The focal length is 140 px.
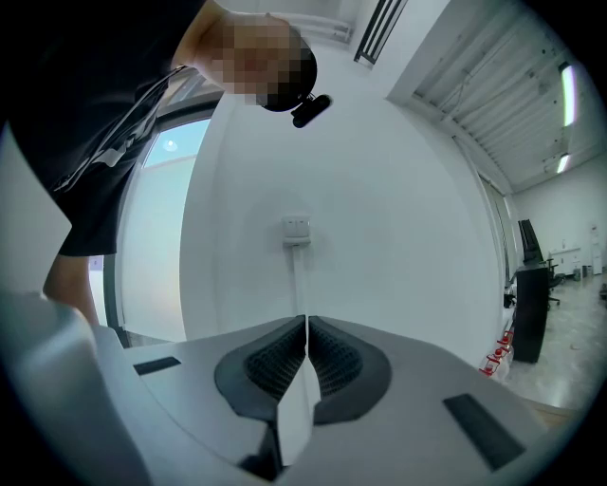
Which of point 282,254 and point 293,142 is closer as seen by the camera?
point 282,254

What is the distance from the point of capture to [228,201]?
17.09 inches

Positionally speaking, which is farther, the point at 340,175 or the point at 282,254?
the point at 340,175

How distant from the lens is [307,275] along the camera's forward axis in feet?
1.415

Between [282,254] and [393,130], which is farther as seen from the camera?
[393,130]

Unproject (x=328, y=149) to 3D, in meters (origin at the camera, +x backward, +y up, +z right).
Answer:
(-0.544, 0.407, 0.085)

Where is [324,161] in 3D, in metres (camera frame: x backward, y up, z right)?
(-0.525, 0.332, 0.065)

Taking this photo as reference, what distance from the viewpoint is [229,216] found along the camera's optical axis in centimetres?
42.7

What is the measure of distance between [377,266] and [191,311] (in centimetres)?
64.5

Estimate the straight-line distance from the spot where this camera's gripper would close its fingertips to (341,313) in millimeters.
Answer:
381

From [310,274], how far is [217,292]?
292 millimetres

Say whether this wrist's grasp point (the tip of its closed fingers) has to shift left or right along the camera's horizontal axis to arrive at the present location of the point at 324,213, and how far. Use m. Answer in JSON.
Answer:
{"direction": "right", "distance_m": 0.062}

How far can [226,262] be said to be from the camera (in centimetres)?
40.1

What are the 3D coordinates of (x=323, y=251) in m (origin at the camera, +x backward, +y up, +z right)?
(-0.455, -0.021, 0.049)

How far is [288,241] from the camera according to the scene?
1.373 feet

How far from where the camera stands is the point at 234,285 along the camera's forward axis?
0.394 m

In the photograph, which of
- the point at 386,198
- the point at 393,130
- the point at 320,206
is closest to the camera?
the point at 320,206

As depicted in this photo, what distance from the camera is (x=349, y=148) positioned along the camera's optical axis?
1.864 ft

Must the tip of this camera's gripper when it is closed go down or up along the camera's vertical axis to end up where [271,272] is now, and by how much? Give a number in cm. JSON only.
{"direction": "down", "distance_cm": 3.2}

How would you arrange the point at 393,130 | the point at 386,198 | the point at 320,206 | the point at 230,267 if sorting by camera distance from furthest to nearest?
1. the point at 393,130
2. the point at 386,198
3. the point at 320,206
4. the point at 230,267

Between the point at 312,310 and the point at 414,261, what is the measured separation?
464 mm

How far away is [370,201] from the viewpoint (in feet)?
1.722

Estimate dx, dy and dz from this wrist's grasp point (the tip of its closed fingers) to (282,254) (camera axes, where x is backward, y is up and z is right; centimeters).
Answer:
(-32.6, 2.1, -7.4)

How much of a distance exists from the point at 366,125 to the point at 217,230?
3.003 ft

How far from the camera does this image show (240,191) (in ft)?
1.466

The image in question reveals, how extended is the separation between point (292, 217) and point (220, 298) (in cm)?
33.5

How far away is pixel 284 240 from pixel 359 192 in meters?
0.351
